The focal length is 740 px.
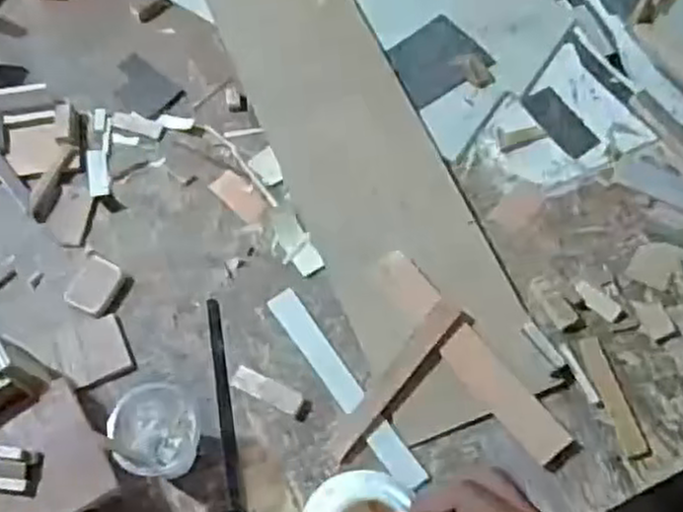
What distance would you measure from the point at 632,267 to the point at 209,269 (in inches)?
16.52

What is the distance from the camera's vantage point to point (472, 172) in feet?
2.594

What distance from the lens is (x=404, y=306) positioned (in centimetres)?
70.3

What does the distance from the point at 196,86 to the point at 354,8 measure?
206mm

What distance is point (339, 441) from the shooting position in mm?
668

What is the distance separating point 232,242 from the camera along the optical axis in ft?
2.461

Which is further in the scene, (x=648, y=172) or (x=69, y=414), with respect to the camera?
(x=648, y=172)

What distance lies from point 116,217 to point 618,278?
51.0 cm

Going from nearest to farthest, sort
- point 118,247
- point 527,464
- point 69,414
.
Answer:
point 69,414 → point 527,464 → point 118,247

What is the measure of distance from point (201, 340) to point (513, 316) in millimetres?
297

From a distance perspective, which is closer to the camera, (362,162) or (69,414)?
(69,414)

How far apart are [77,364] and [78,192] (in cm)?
18.6

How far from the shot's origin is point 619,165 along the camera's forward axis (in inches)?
31.81

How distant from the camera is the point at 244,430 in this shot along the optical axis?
0.672 metres

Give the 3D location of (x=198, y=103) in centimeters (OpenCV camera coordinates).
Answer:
(-15.8, -17.0, 80.9)

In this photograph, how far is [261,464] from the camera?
659 mm

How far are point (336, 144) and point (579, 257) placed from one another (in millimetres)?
274

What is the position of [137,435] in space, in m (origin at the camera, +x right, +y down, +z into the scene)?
(-0.174, 0.154, 0.621)

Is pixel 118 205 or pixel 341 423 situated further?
pixel 118 205

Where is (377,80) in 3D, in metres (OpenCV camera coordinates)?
(0.039, -0.193, 0.816)

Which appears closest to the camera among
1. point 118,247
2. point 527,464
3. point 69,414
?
point 69,414

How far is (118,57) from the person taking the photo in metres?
0.846

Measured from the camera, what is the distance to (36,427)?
59.6 centimetres
